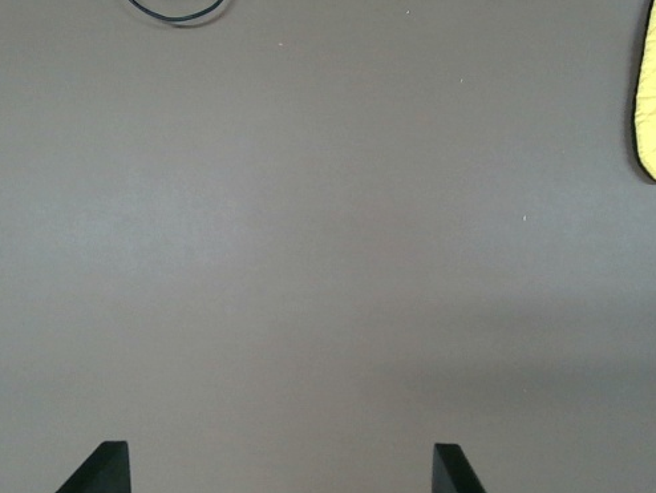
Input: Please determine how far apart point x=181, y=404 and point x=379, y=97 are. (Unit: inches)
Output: 17.5 in
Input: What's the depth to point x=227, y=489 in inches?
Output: 24.2 in
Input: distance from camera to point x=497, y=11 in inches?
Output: 24.9 in
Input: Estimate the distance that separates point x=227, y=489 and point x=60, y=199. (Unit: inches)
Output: 16.2 in
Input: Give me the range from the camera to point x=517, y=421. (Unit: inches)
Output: 24.3 in
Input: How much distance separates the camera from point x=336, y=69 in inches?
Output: 24.8 in
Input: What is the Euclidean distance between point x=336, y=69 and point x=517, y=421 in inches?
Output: 18.8 in
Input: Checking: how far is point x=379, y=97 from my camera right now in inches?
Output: 24.8 in
